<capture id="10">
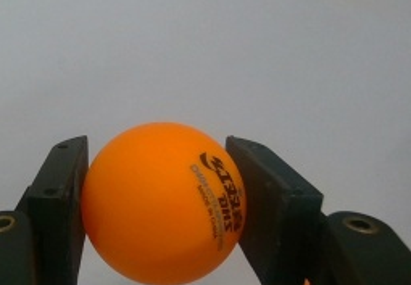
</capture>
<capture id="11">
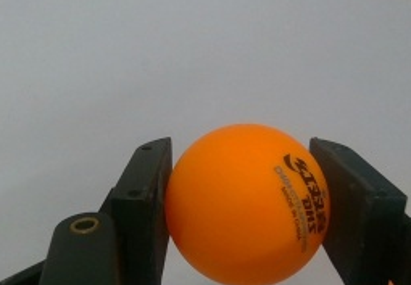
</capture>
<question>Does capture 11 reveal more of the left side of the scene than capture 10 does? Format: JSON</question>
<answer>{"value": "yes"}</answer>
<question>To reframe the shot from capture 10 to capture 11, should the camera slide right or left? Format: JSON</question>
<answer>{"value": "left"}</answer>
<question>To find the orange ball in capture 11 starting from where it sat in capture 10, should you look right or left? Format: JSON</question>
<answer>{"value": "right"}</answer>
